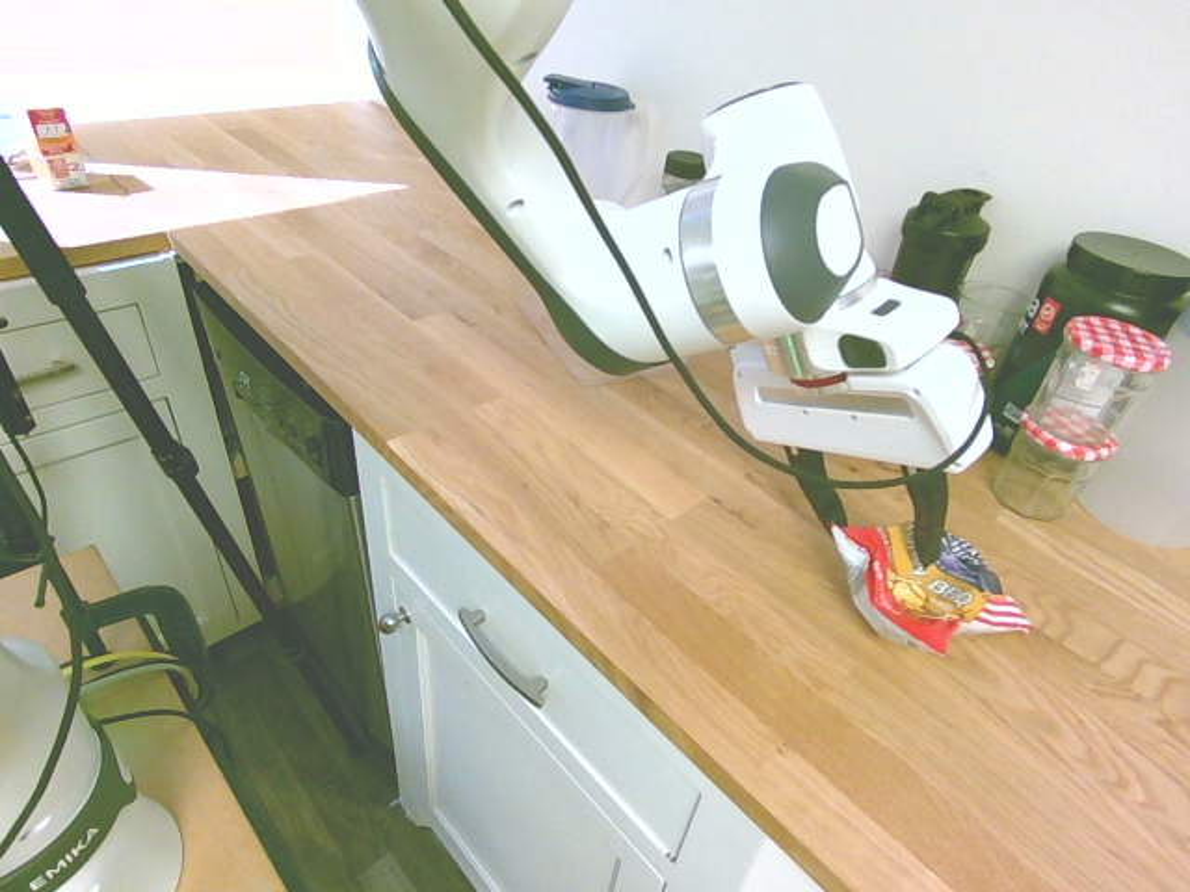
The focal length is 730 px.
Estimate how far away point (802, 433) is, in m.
0.558
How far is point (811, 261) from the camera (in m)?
0.371
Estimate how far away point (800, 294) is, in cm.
37.6
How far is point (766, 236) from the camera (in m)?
0.363
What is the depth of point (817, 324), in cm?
46.6
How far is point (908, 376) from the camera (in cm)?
43.9
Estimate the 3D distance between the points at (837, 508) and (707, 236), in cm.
30.5
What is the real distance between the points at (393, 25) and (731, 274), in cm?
19.1
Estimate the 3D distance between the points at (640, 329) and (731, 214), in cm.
8.3
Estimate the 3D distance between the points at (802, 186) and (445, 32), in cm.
18.9
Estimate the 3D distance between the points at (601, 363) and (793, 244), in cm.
14.0
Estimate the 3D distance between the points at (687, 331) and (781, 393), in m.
0.171
